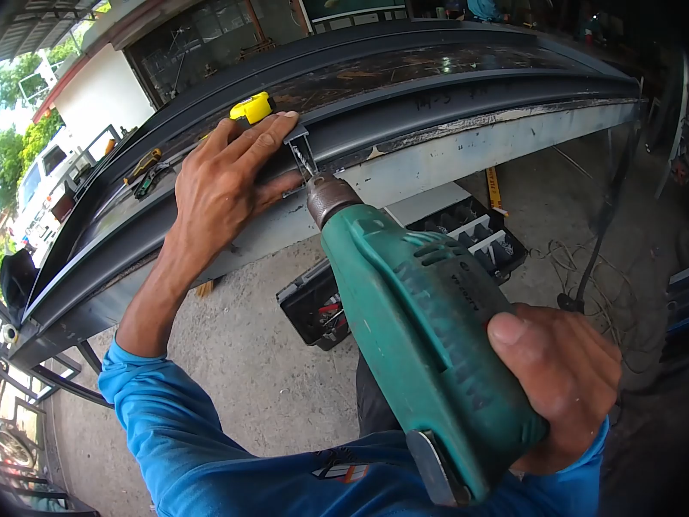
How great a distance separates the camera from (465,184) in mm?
1266

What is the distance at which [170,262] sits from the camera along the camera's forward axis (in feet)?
0.67

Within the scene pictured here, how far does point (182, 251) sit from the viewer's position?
0.657 ft

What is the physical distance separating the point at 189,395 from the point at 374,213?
0.997ft

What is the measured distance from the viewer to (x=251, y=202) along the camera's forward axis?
0.20m

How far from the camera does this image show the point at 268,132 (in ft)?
0.61

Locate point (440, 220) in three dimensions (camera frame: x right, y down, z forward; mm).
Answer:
(418, -162, 1087)

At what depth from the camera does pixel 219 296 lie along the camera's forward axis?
1199 mm

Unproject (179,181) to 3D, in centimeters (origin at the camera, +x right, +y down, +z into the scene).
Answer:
(-14.1, -6.6, 18.9)

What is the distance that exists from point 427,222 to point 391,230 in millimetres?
1004

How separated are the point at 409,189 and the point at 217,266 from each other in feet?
0.83

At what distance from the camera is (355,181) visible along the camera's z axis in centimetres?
27.9

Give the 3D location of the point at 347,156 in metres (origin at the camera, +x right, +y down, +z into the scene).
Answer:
(0.004, -0.100, 0.249)

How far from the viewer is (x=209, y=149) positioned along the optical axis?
176 mm

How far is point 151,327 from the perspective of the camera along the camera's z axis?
8.65 inches
